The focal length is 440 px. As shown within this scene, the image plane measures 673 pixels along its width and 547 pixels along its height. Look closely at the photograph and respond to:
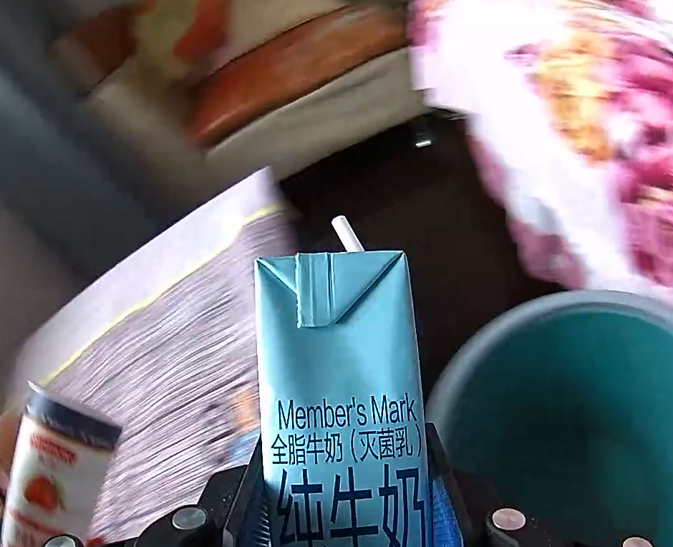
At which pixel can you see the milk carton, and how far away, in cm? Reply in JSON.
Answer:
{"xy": [346, 475], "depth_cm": 9.0}

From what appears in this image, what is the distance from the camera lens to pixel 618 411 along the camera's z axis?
35.6 centimetres

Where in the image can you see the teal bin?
(593,432)

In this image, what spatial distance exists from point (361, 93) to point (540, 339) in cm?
93.9

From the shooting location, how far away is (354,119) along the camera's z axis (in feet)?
3.742

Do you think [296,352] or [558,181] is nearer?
[296,352]

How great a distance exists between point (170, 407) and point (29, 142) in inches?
34.02

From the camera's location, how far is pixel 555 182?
16.82 inches

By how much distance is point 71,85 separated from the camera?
3.076ft

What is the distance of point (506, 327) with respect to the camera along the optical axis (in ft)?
1.010

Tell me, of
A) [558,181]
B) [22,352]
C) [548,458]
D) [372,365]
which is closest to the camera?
[372,365]

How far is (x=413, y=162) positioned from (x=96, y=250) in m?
0.915

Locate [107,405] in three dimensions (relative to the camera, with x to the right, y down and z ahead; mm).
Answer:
(-228, 124, 381)

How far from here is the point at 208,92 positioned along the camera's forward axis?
1255 millimetres

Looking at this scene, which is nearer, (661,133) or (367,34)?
(661,133)

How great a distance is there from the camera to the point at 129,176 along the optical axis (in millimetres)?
1064

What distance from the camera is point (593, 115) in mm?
311

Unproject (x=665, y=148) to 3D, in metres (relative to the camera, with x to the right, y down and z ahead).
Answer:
(0.225, -0.095, 0.237)

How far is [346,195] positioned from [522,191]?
0.800 metres
